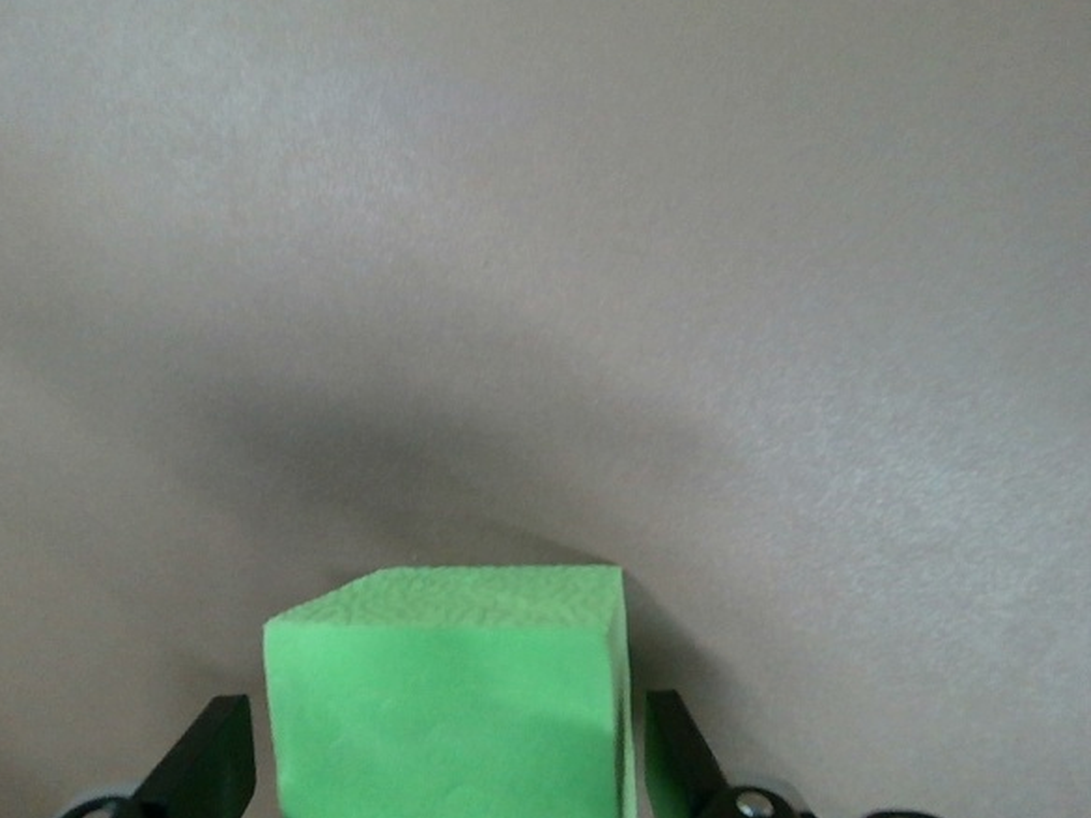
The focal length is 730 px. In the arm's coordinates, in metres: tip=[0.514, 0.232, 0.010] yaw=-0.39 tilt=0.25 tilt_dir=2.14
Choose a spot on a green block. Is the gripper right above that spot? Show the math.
Green block: at (449, 742)
Where the gripper would land: (450, 708)
Error right in the picture ≈ 0.013 m
Error up in the picture ≈ 0.011 m (measured in the arm's xy plane; from this camera angle, the point appears below the landing spot)
Picture right, in the arm's axes = (cos(yaw), sin(yaw)) = (cos(-0.39), sin(-0.39)) = (0.925, -0.380)
Picture up, in the arm's axes = (-sin(yaw), cos(yaw)) = (0.380, 0.925)
Move = error right × picture right + error up × picture up = 0.013 × (0.925, -0.380) + 0.011 × (0.380, 0.925) = (0.016, 0.005) m
Goal = tip + move = (0.514, 0.232) + (0.016, 0.005) = (0.530, 0.237) m
Distance to move = √(0.016² + 0.005²) = 0.017 m
Lined up (within 0.02 m)? 0.017 < 0.02, so yes
